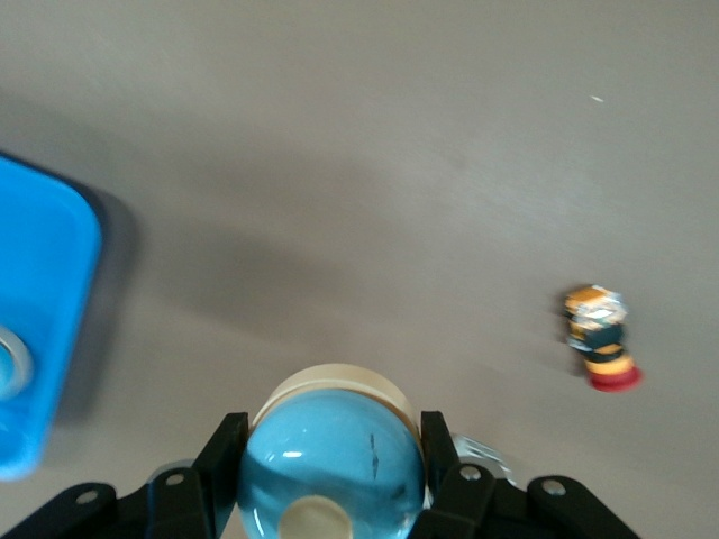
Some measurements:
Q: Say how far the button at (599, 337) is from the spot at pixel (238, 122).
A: They're about 31.7 cm apart.
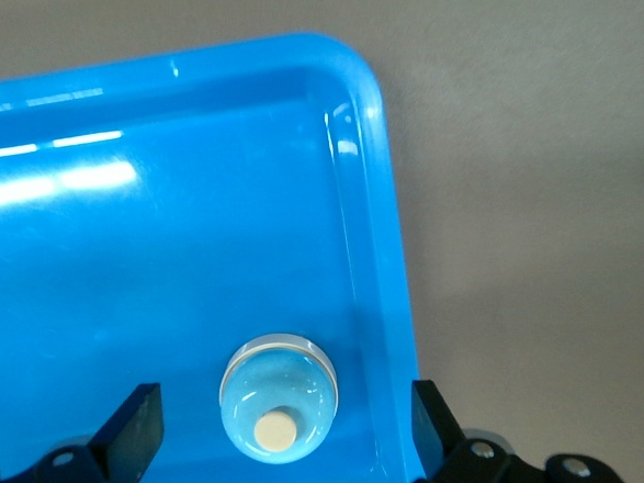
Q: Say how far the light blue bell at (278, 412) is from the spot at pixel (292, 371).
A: They're about 2.0 cm apart.
